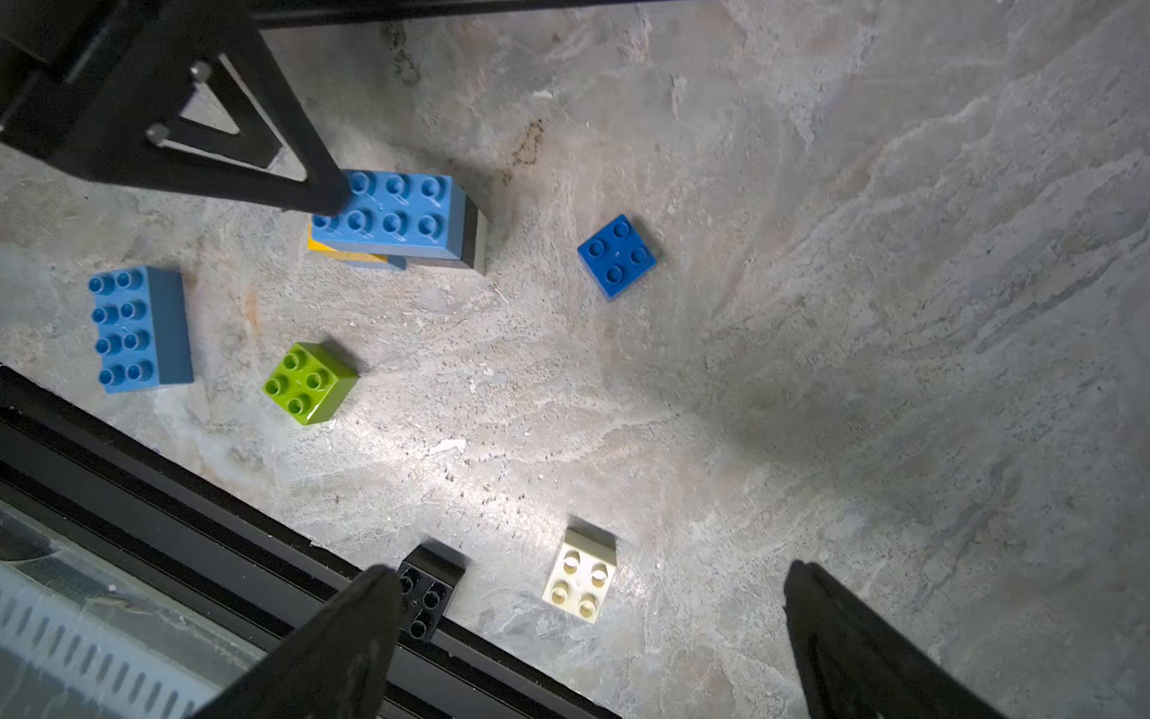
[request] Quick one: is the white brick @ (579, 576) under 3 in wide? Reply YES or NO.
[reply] YES.
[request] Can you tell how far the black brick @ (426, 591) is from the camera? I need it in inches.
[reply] 8.6 in or so.
